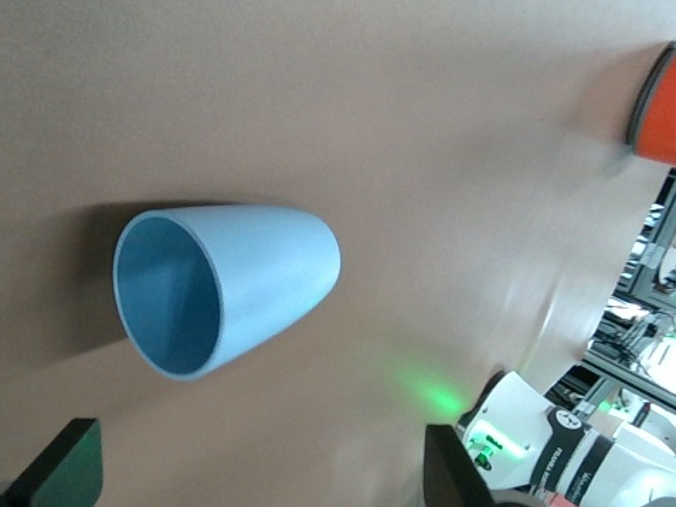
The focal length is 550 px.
Question: How far does the cup at pixel column 220, row 292 lie from the point of view of this shot in cm? No need to be exact. Just the number.
Answer: 22

Question: From this vantage point, how far off is the surface at column 77, row 57 in cm? No need to be exact. Just the number.
Answer: 21

Question: How far is the surface at column 47, row 278 from where the picture was taken in cm? No need to be exact. Just the number.
Answer: 24

Question: How far is the surface at column 72, row 230 from me, looking through this camera in cm? No need to be exact. Just the number.
Answer: 24

Question: Quick one: depth of the surface at column 10, row 357 in cm? No need to be exact. Just the number.
Answer: 24

Question: Range to the surface at column 587, row 463 in cm? No need to be exact. Just the number.
Answer: 81

Question: Compare the depth of the surface at column 386, row 187 and the surface at column 608, row 91; which is closer to the camera?
Answer: surface at column 386, row 187

